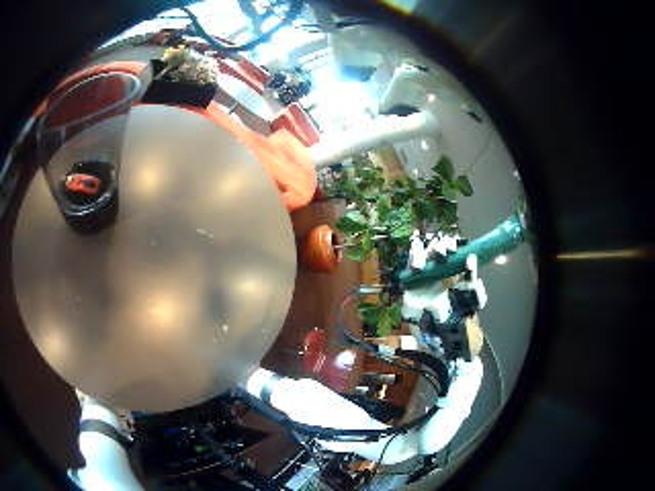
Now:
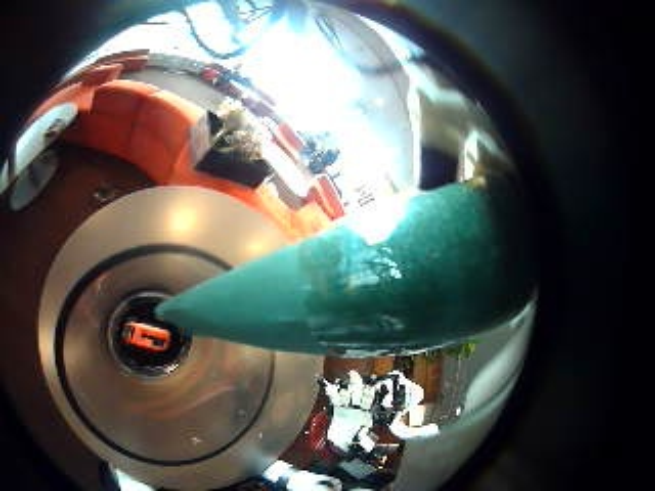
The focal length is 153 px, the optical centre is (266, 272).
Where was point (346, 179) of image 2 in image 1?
[324, 112]
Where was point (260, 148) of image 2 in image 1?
[207, 74]
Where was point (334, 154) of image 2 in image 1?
[306, 86]
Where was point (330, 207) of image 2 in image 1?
[303, 134]
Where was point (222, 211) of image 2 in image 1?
[163, 116]
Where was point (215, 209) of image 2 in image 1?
[157, 115]
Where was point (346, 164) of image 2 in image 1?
[320, 95]
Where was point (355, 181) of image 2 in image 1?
[332, 113]
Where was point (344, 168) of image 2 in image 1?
[318, 99]
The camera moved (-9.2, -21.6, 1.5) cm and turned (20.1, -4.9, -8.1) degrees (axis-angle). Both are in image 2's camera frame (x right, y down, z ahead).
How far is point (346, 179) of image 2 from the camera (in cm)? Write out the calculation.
In image 1: (324, 112)
Lens distortion: too large to triangulate
Depth by eye ≈ 368.3 cm
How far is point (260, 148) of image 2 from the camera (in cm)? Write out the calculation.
In image 1: (207, 74)
Lens distortion: too large to triangulate
Depth by eye ≈ 74.5 cm
